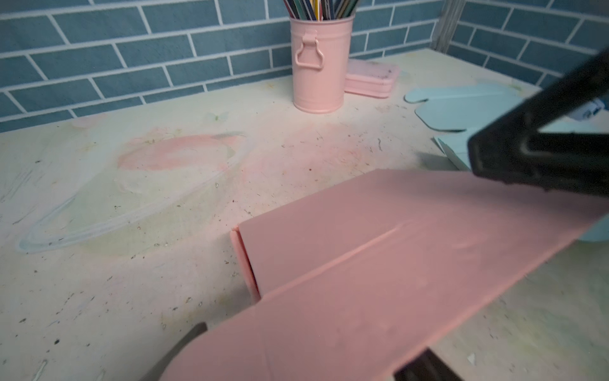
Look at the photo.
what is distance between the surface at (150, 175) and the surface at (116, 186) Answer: Taking depth into account, the surface at (150, 175) and the surface at (116, 186) are 0.040 m apart.
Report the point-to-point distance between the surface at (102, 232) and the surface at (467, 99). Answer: A string stretched from the surface at (102, 232) to the surface at (467, 99) would measure 0.578 m.
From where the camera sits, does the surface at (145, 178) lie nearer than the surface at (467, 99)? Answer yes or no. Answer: Yes.
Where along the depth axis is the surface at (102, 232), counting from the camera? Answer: Measured from the camera, the surface at (102, 232) is 0.228 m away.
